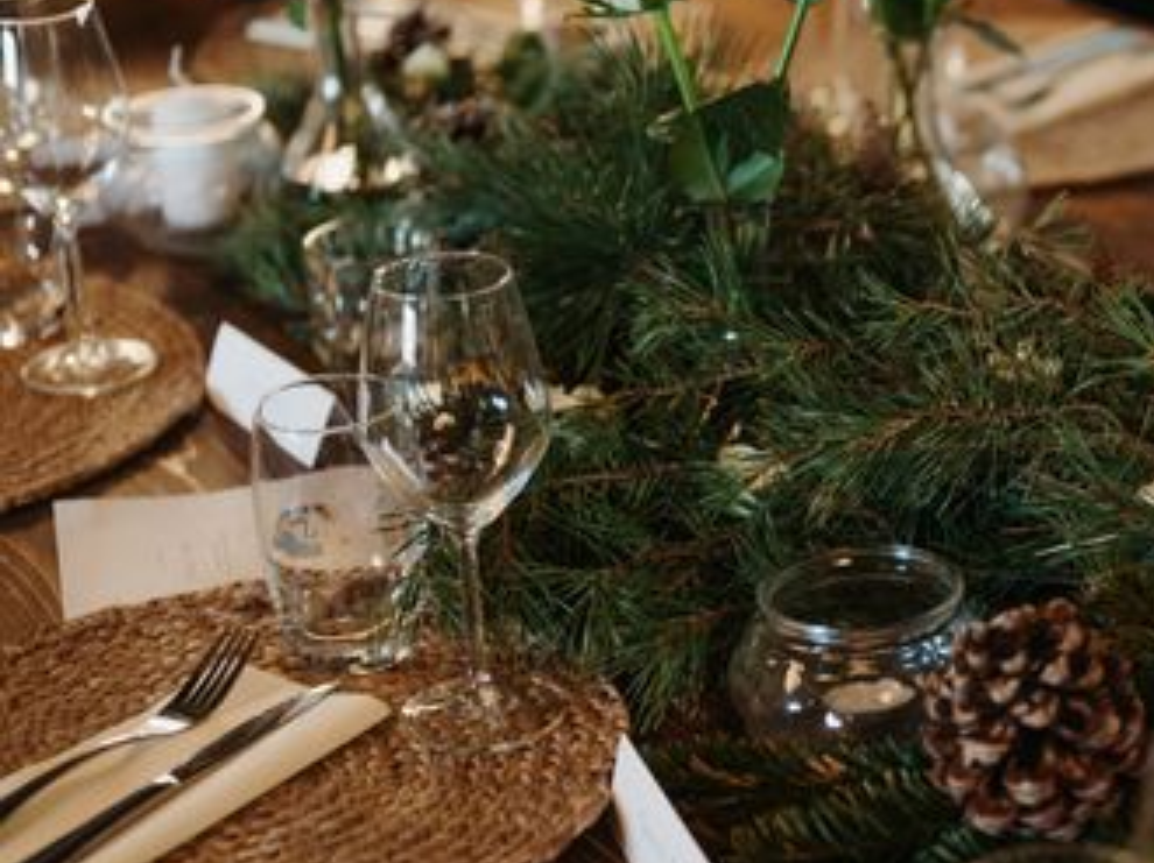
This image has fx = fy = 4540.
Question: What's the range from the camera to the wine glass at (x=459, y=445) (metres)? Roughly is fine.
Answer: 2.01 m.

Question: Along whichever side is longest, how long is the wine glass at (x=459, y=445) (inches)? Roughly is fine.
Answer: 9 in.

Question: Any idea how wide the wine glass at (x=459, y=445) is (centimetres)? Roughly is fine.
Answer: 8 cm.

